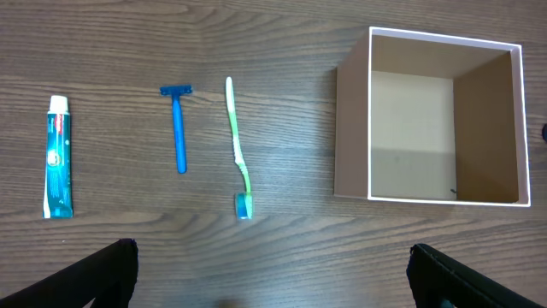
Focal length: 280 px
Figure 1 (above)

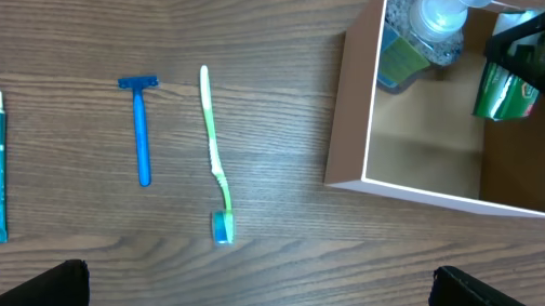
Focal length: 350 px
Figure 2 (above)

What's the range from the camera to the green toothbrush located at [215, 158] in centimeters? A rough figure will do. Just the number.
36
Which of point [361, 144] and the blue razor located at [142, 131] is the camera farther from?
blue razor located at [142, 131]
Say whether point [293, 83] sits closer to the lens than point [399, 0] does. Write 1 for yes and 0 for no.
0
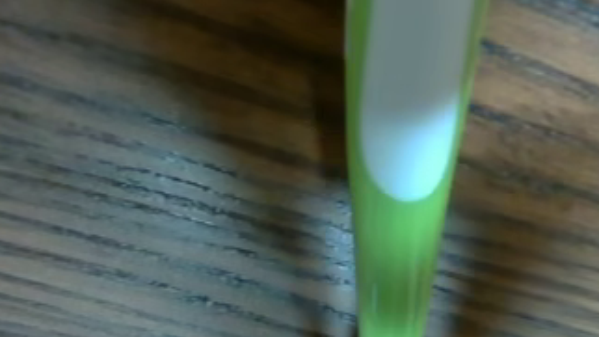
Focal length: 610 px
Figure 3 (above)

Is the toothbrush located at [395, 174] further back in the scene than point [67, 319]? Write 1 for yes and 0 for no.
0
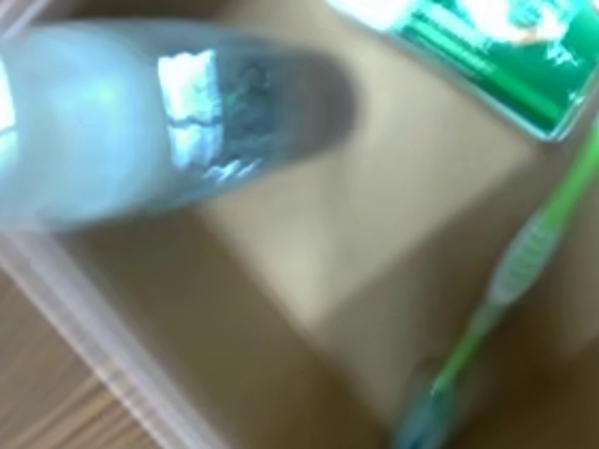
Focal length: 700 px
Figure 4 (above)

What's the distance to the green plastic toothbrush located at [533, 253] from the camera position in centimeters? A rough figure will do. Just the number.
24
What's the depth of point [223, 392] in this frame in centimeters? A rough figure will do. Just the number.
20
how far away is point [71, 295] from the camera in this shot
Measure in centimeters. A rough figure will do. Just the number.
19
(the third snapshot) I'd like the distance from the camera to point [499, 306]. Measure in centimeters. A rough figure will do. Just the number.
7
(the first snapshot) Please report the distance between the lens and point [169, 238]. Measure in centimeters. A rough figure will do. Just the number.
35
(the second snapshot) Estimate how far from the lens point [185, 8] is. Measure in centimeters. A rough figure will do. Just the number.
39
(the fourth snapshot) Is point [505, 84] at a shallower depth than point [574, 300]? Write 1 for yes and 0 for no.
1
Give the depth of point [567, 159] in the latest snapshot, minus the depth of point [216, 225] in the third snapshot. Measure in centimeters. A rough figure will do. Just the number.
17
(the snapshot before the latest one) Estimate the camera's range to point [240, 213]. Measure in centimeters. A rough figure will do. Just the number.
7
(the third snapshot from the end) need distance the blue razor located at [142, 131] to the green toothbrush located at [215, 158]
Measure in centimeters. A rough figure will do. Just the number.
8
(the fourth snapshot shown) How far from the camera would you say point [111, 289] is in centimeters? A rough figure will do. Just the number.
19
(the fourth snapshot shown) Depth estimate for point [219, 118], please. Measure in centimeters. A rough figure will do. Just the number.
17
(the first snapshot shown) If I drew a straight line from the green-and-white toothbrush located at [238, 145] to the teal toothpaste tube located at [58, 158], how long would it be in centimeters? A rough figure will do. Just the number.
21
